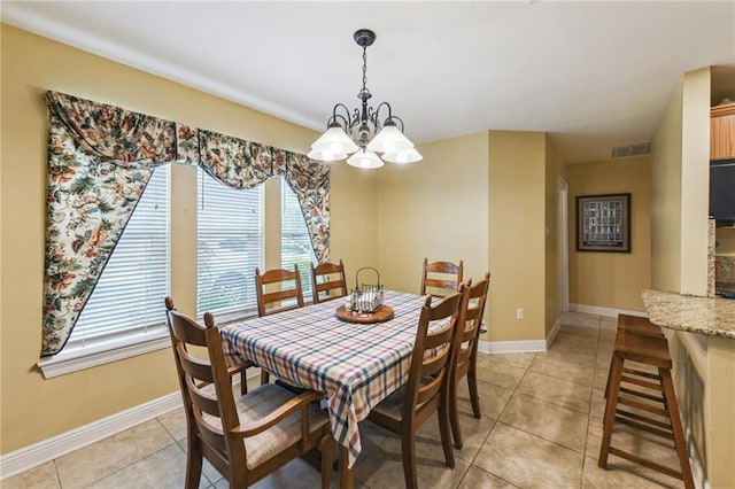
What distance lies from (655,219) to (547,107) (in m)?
1.92

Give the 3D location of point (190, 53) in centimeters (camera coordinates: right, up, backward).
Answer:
(-113, 122, -199)

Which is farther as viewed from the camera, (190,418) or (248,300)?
(248,300)

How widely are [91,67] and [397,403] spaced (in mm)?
2742

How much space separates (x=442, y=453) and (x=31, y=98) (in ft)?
10.3

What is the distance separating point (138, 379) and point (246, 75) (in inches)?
89.9

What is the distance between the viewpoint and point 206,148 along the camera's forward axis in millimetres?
2449

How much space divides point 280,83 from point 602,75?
232 centimetres

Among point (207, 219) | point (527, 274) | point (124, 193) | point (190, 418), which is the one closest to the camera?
point (190, 418)

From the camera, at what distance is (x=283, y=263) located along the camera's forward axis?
315cm

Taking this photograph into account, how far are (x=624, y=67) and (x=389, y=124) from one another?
1.72 metres

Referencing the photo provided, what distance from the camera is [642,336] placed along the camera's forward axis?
75.9 inches

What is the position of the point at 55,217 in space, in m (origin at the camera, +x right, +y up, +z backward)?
(-1.80, 0.16, -1.80)

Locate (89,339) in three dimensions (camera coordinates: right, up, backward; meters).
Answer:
(-1.78, -0.61, -2.00)

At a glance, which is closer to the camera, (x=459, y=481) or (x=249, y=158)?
(x=459, y=481)

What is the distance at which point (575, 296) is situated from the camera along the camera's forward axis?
16.2 ft

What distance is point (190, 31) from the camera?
5.84ft

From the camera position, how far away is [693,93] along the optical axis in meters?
2.14

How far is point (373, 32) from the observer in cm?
175

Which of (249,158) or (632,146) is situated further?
(632,146)

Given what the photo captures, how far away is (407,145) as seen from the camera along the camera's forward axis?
5.74ft

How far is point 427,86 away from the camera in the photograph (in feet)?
7.90

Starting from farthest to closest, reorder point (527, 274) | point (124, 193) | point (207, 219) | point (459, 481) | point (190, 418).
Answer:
point (527, 274) > point (207, 219) > point (124, 193) > point (459, 481) > point (190, 418)
